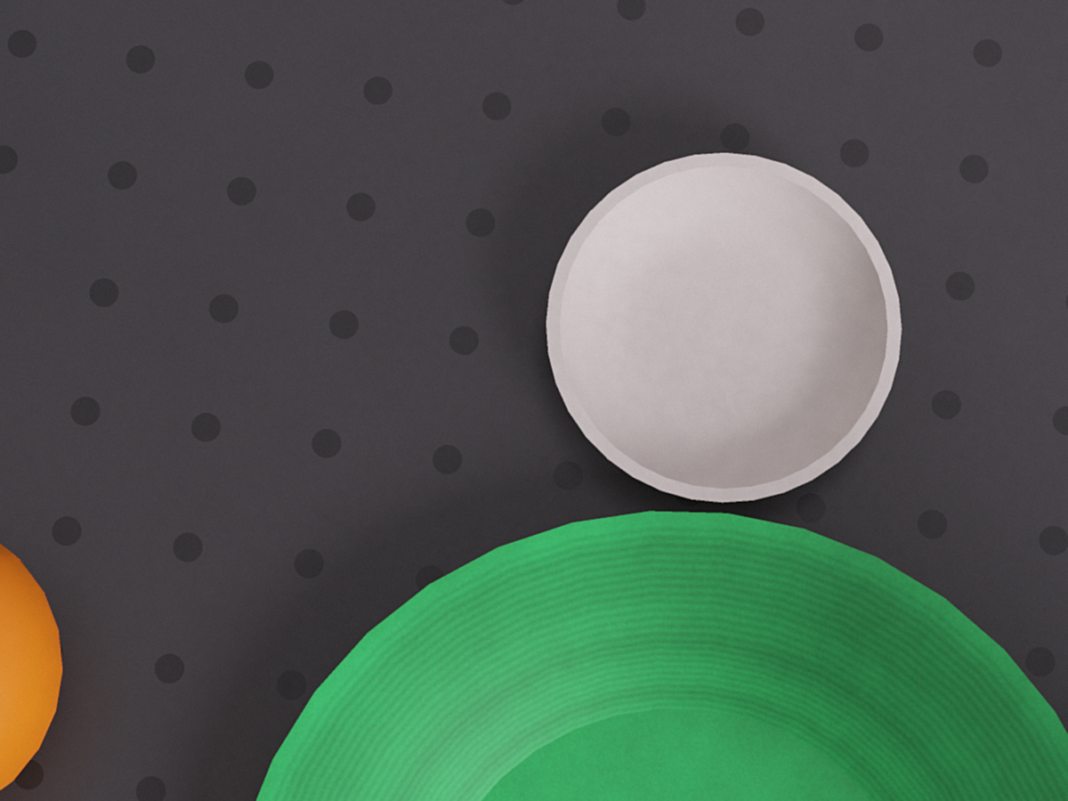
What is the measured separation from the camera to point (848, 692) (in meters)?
0.796

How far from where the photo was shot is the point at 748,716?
0.801 meters

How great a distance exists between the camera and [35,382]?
817mm

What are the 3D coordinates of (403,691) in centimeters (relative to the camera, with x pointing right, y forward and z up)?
(-2.9, 79.2, -6.4)

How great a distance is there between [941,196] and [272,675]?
0.187 m

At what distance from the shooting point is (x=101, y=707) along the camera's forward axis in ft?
2.642

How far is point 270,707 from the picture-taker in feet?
2.642

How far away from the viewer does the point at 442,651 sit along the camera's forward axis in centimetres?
79.3

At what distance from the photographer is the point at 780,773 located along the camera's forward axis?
2.621ft

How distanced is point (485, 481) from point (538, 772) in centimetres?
6.7

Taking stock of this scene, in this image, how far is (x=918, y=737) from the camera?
79.4 cm

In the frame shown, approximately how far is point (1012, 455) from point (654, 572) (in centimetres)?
8.7

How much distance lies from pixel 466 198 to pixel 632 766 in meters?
0.135

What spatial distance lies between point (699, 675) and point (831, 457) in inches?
2.21

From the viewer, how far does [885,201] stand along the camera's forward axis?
2.703ft

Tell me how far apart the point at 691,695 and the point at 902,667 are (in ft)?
0.155

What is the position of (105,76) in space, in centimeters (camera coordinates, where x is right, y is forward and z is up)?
(-9.8, 82.9, 7.4)

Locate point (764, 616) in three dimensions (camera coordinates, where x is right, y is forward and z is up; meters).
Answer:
(0.051, 0.796, -0.048)
